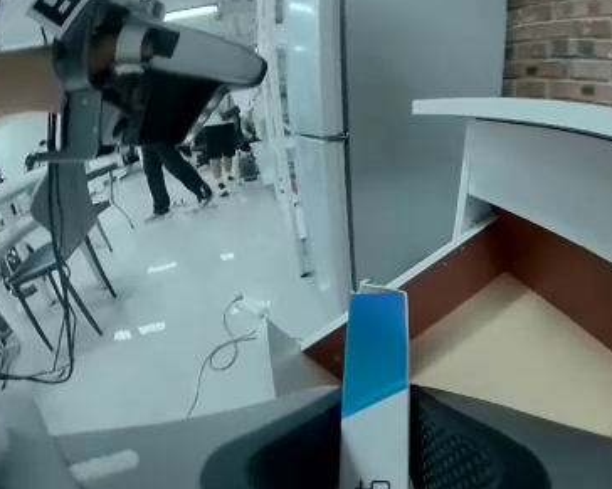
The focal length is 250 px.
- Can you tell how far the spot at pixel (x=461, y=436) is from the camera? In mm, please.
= 51
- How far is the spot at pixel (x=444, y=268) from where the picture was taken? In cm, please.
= 24.9
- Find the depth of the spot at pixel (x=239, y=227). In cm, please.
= 199.0
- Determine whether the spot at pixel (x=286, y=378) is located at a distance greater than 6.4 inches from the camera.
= Yes.
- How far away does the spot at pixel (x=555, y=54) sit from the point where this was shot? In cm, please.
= 38.0
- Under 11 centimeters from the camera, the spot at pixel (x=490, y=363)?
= No.
